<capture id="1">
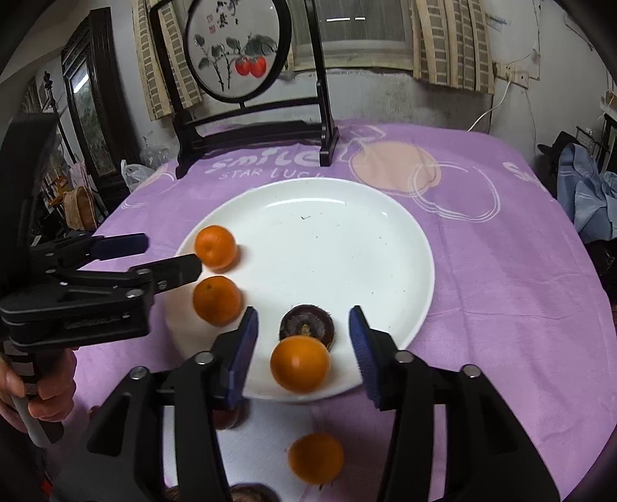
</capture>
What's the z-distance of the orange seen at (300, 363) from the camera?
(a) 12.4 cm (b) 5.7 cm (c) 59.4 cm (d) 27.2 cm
a
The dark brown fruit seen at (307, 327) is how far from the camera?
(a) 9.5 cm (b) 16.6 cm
b
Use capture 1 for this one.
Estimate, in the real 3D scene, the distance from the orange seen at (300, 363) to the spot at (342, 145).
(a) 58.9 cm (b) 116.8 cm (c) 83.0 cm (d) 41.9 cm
d
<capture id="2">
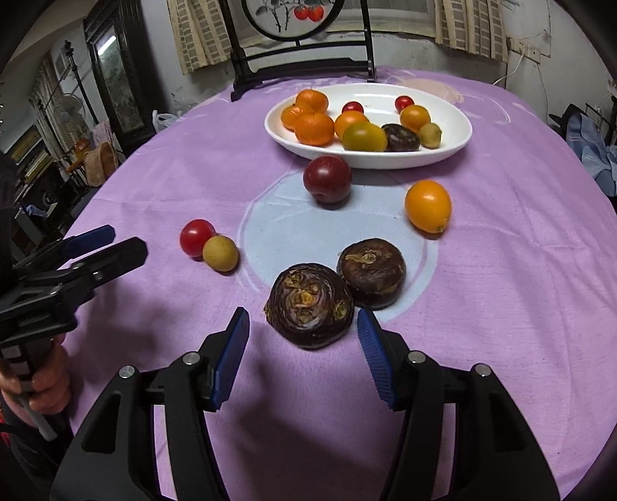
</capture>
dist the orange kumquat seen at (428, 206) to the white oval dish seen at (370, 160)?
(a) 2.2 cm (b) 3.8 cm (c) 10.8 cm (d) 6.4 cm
d
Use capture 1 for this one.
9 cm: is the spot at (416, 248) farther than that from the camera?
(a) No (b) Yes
b
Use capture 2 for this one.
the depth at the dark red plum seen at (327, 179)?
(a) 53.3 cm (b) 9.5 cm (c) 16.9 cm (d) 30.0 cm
c
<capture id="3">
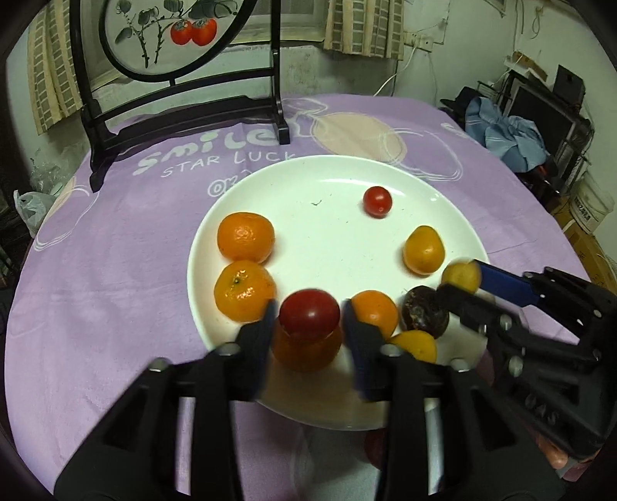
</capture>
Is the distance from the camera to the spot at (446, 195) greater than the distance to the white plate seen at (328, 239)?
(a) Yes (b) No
a
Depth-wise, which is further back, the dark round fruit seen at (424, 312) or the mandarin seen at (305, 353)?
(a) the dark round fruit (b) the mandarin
a
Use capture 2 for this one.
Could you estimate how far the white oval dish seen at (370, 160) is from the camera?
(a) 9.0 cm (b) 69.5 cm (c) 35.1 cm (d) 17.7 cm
d
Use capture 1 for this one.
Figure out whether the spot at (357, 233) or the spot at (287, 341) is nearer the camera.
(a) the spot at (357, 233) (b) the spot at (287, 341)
b
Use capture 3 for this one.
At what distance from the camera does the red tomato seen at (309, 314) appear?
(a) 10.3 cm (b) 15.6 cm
a
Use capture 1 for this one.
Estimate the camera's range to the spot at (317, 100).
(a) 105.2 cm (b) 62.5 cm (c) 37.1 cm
c
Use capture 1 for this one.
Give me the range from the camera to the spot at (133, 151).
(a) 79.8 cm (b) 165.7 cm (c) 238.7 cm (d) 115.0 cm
d
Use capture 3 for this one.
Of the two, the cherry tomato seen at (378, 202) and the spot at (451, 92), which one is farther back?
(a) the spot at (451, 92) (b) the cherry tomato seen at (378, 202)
a
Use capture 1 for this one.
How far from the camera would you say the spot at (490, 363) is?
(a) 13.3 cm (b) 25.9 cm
a
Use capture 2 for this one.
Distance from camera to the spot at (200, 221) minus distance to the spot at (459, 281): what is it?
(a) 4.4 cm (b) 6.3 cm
a
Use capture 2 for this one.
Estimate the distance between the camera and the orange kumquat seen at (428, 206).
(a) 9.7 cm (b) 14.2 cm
b
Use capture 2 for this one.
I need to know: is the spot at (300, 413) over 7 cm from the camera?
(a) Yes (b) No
a
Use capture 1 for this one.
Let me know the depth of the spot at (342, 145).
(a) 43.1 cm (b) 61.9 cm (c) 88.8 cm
a
